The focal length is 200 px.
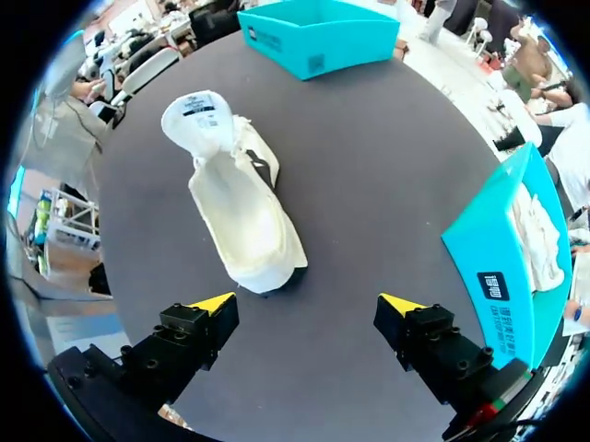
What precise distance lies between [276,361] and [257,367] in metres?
0.034

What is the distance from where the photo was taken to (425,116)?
0.311 metres

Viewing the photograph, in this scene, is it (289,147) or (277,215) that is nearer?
(277,215)

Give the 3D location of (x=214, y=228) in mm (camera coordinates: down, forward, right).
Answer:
(2, 182, -95)

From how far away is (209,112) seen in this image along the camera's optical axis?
0.152 metres

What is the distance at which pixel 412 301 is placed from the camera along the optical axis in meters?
0.243

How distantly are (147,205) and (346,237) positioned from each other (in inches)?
15.11

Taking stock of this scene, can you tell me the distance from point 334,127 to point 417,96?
25.0cm

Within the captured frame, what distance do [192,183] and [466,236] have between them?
34.2 cm

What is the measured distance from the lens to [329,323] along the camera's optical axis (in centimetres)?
24.3

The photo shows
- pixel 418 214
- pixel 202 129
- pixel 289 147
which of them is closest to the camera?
pixel 202 129

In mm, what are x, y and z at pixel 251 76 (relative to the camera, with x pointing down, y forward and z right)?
(-362, 352, -137)

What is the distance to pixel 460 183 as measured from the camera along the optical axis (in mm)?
278

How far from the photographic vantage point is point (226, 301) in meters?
0.094

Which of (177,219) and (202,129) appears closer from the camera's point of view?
(202,129)

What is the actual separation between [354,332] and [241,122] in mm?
346

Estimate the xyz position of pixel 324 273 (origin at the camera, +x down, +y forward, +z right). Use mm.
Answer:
(64, 258, 22)

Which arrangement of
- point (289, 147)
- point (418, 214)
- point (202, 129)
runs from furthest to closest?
point (289, 147) > point (418, 214) > point (202, 129)

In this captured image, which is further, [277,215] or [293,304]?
[293,304]

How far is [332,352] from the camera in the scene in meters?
0.233

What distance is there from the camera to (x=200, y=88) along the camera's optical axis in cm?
35.8

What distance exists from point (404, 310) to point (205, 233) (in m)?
0.286

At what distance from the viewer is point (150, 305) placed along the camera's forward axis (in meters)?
0.251
